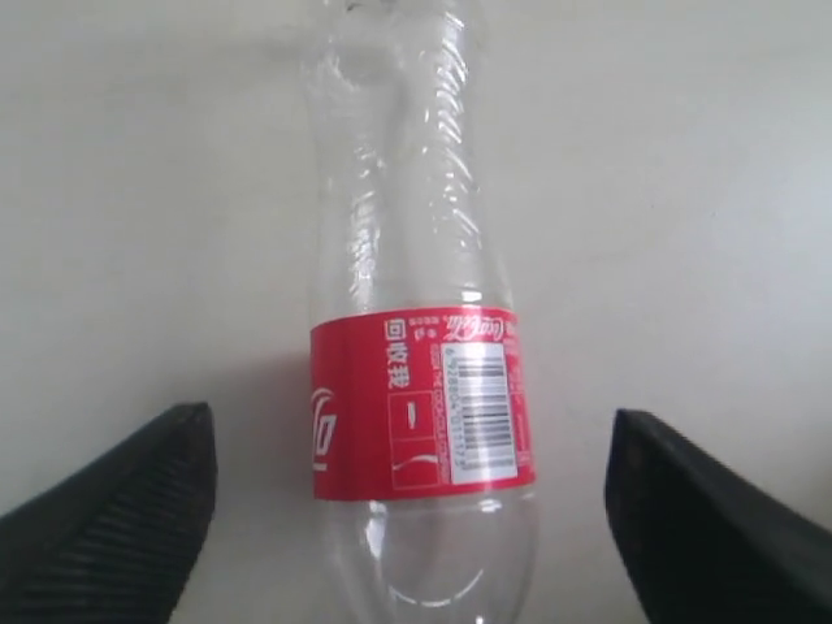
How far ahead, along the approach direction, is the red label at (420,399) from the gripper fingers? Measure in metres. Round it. 0.04 metres.
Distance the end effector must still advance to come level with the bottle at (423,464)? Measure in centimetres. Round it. 3 centimetres.
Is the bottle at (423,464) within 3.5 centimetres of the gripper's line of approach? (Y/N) Y.
